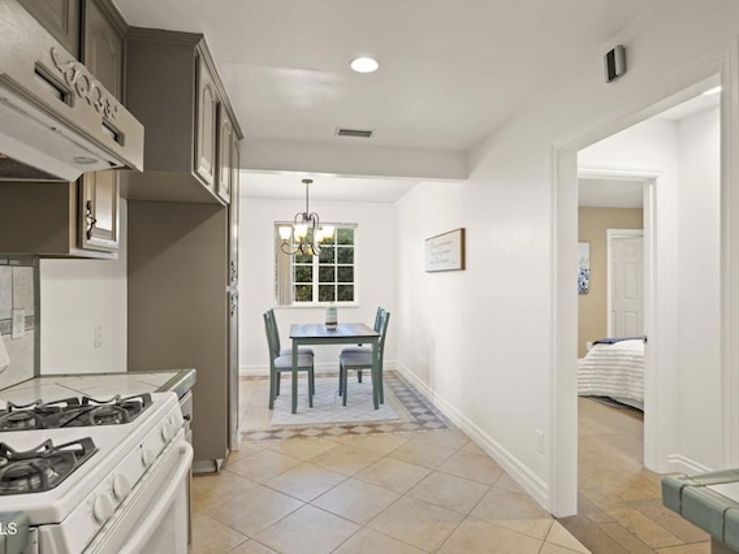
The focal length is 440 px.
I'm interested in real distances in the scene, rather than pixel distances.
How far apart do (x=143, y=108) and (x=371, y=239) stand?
178 inches

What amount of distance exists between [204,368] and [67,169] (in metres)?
1.86

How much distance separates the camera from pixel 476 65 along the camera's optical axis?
7.41 ft

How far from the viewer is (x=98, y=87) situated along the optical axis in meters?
1.14

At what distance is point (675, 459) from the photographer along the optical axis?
9.53 feet

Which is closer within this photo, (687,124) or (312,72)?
(312,72)

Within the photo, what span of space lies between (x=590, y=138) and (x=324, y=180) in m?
3.16

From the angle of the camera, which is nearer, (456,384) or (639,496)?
(639,496)

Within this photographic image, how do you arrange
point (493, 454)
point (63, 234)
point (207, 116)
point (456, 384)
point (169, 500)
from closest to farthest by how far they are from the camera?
1. point (169, 500)
2. point (63, 234)
3. point (207, 116)
4. point (493, 454)
5. point (456, 384)

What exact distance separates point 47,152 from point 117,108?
0.22 m

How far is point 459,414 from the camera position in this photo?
387cm

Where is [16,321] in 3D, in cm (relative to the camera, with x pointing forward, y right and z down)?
(171, -136, 17)

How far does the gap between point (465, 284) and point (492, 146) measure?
3.85 ft

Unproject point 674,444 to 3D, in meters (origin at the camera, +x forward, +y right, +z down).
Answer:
(2.91, 2.06, 1.13)

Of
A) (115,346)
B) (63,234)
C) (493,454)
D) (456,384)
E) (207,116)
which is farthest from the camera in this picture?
(456,384)

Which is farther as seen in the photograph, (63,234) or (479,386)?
(479,386)

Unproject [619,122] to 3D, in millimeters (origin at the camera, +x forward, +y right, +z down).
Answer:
(1987, 1150, -707)

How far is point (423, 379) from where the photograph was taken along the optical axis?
5.10 meters

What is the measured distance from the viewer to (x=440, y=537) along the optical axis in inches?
86.9

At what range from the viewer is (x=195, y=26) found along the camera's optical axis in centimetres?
192

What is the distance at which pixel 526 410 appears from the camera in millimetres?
2726

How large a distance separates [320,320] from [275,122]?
3611mm

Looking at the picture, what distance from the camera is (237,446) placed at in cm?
338
